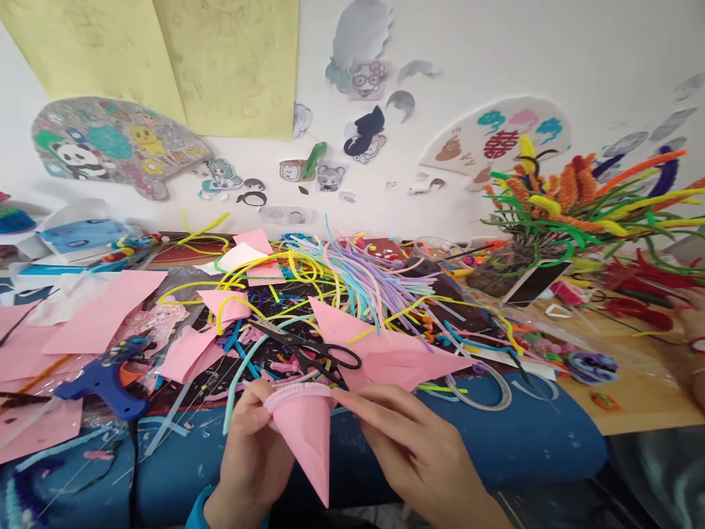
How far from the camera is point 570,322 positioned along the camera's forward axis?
620 mm

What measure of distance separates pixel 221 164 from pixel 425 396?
65.9cm

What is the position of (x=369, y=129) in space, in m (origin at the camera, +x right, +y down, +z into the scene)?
(0.029, -0.356, 0.491)

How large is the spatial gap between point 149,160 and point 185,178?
0.071 metres

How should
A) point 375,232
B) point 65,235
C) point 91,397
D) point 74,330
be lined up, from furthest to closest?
point 375,232, point 65,235, point 74,330, point 91,397

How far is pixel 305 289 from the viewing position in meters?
0.462

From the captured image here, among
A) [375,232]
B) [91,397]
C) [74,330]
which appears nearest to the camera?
[91,397]

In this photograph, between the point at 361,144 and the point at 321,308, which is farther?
the point at 361,144

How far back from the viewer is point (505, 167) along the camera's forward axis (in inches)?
24.92

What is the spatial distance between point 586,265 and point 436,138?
70.2 centimetres

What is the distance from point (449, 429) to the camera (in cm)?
17.6

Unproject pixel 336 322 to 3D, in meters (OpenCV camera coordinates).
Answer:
(-0.029, 0.128, 0.382)

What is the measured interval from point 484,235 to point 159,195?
923mm

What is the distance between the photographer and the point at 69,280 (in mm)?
334

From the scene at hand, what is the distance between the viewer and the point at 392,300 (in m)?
0.447

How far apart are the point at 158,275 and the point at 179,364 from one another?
0.790 ft

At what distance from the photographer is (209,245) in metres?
0.517

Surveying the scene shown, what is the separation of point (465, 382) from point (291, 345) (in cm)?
26.6

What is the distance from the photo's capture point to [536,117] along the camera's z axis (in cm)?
56.6

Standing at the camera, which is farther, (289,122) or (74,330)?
(289,122)

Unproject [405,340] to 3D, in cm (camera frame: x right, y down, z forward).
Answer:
(8.2, 16.4, 39.3)

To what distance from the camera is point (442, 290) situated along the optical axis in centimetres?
54.3
